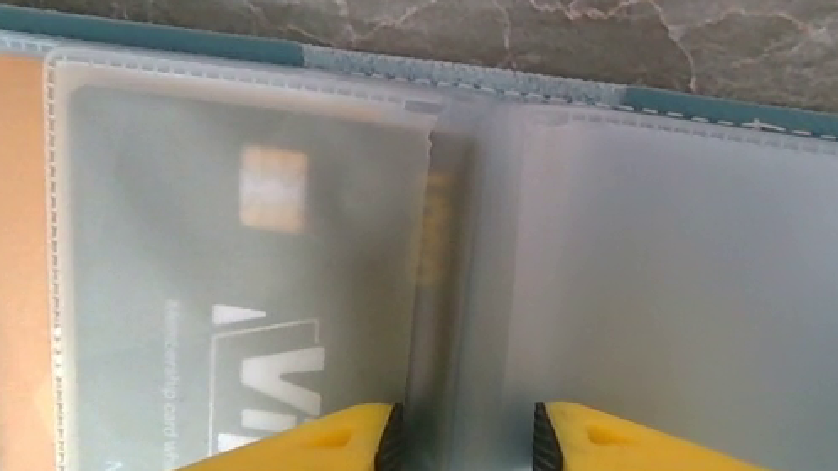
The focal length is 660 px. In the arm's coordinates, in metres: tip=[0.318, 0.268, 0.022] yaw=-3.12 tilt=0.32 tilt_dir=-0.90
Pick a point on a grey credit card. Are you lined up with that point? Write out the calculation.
Grey credit card: at (243, 264)
Spot straight below the gripper: (471, 431)
Error right in the picture ≈ -0.031 m
Error up in the picture ≈ 0.024 m
Picture right, in the arm's axes = (cos(yaw), sin(yaw)) = (cos(-3.12), sin(-3.12)) = (-1.000, -0.022)
Picture up, in the arm's axes = (-sin(yaw), cos(yaw)) = (0.022, -1.000)
Move = error right × picture right + error up × picture up = -0.031 × (-1.000, -0.022) + 0.024 × (0.022, -1.000) = (0.032, -0.023) m
Target = tip + move = (0.318, 0.268) + (0.032, -0.023) = (0.350, 0.245) m
Distance to move = √(0.032² + (-0.023)²) = 0.039 m
Lined up (within 0.02 m)? 0.039 ≥ 0.02, so no
